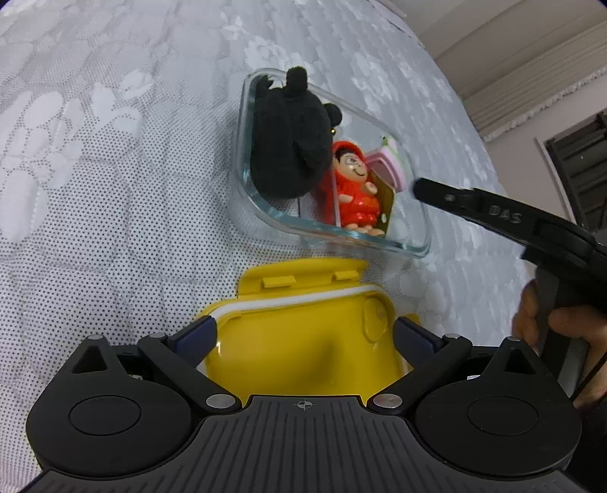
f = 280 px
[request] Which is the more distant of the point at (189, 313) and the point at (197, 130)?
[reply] the point at (197, 130)
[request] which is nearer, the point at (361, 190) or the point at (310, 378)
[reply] the point at (310, 378)
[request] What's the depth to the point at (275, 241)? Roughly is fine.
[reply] 21 centimetres
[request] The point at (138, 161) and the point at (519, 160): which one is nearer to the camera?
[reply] the point at (138, 161)
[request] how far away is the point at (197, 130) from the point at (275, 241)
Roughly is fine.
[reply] 11 centimetres
